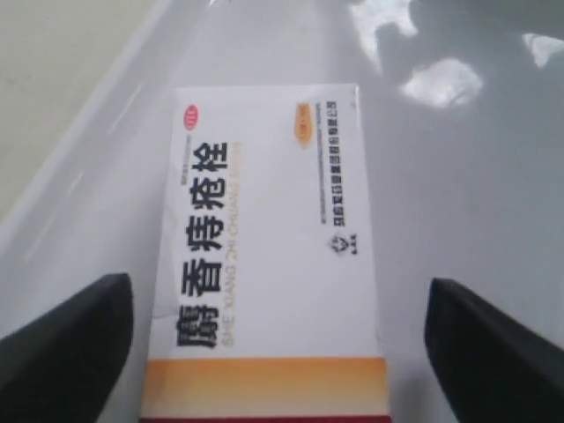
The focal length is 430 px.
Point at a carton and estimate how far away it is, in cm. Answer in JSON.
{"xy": [265, 256], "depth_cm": 11.6}
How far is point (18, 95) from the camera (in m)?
0.184
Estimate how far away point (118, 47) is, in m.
0.194
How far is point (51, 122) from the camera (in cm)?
17.8
